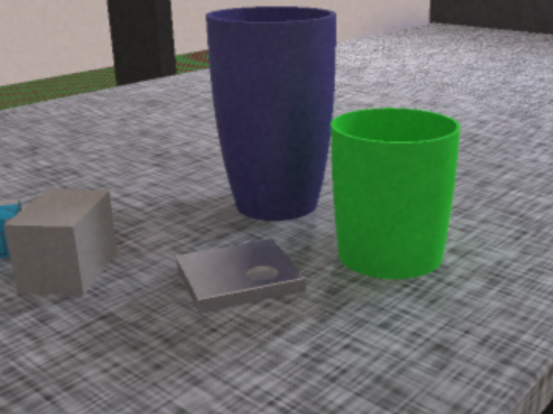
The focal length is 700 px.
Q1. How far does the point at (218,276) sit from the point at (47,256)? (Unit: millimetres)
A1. 99

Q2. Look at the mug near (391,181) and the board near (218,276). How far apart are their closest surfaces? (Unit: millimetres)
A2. 34

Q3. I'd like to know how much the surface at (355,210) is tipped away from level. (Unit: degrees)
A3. 86

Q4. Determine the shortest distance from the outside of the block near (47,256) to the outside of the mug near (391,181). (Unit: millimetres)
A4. 144

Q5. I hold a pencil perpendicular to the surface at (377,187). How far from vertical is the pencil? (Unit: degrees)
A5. 88

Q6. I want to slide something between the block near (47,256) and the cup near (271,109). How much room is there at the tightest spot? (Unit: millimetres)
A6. 90

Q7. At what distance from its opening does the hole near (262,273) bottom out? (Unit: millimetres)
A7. 3

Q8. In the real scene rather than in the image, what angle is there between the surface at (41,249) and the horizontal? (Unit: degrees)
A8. 90

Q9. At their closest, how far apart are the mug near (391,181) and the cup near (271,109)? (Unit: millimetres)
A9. 34

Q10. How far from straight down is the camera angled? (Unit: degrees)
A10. 67

